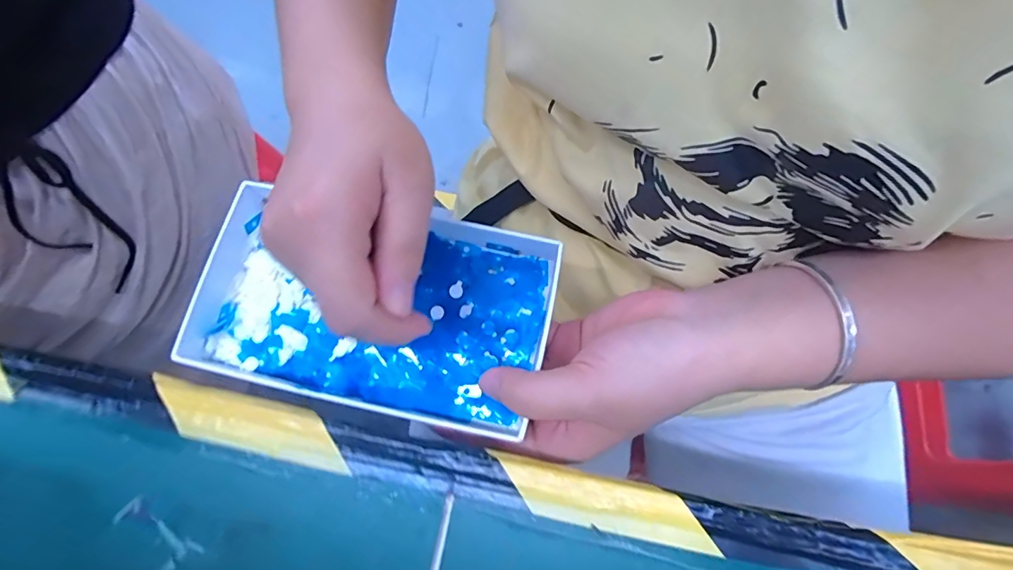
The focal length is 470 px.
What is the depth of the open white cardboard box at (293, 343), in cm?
24.6
